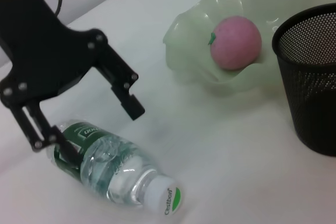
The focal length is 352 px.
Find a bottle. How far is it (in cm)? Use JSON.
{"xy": [110, 171], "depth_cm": 32.7}
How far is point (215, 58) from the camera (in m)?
0.434
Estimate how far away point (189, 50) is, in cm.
47.5
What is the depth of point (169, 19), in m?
0.631
